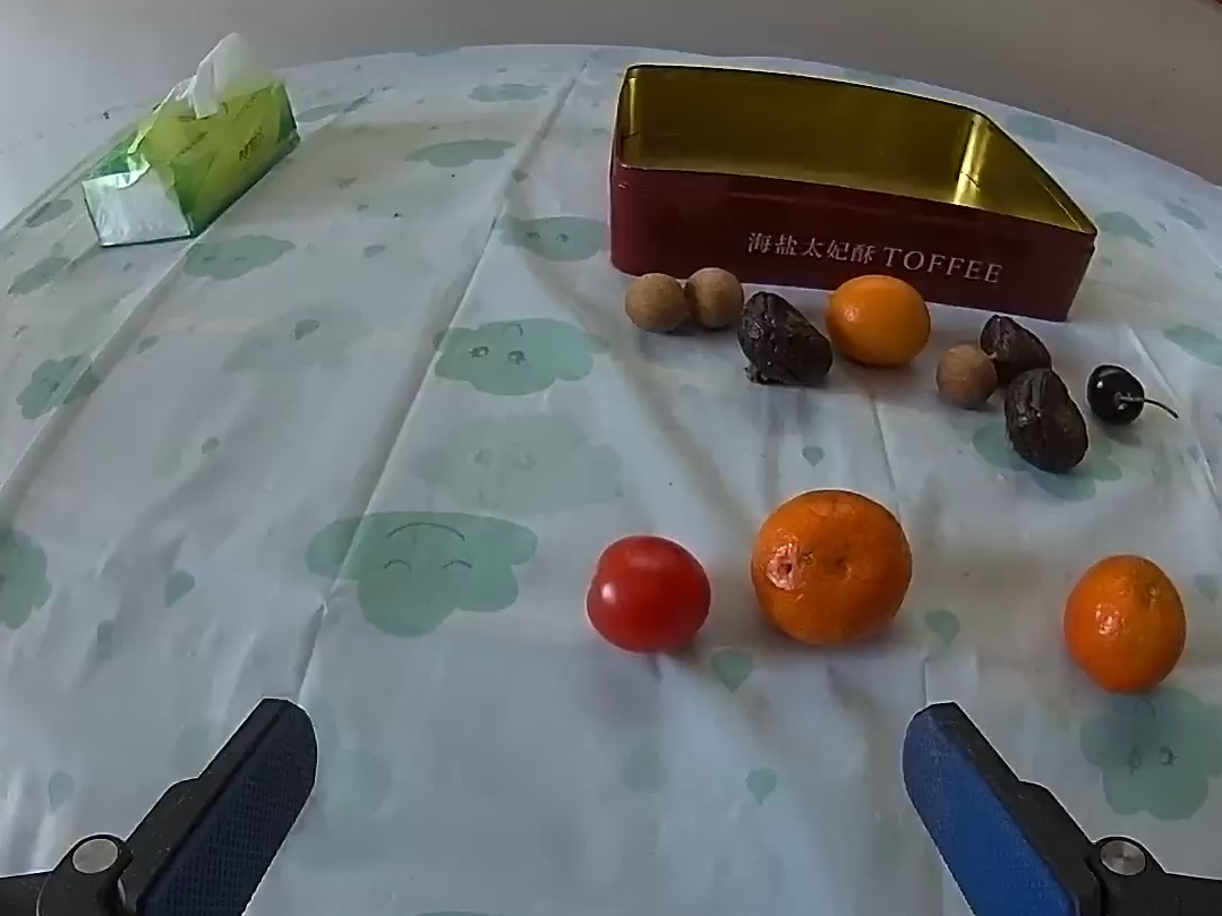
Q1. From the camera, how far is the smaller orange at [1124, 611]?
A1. 156 millimeters

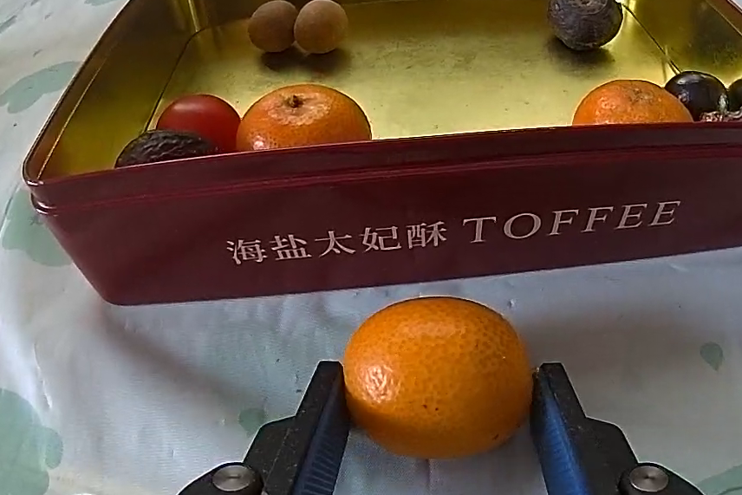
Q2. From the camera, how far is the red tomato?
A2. 161 millimeters

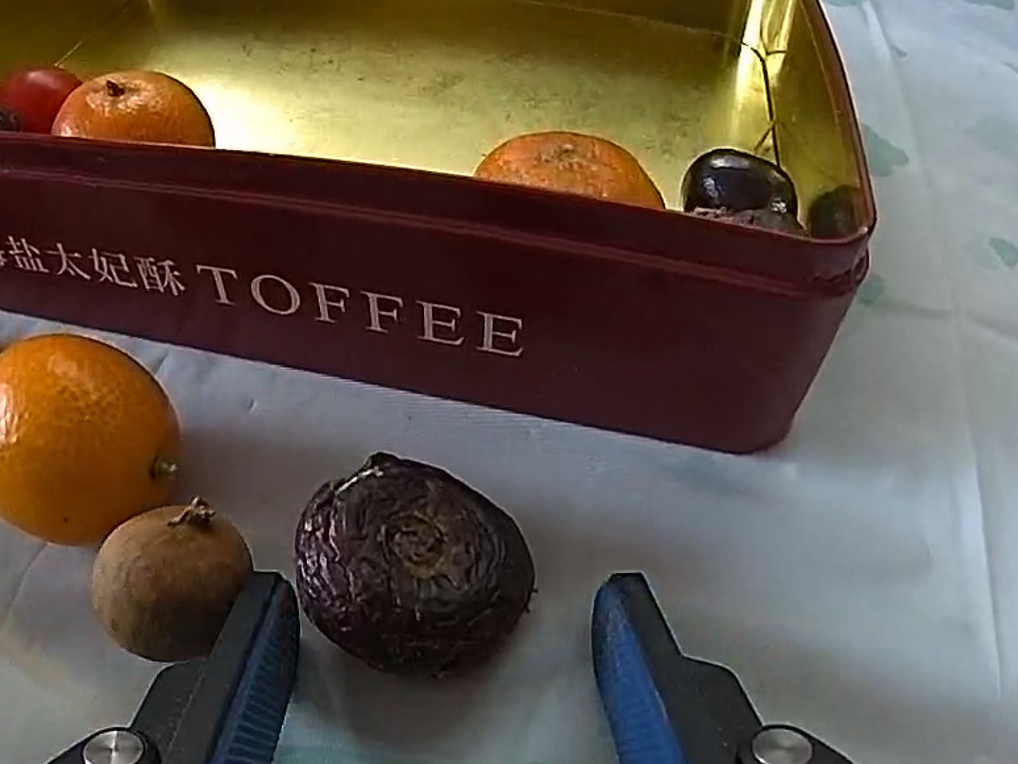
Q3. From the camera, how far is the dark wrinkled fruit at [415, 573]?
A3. 112 millimeters

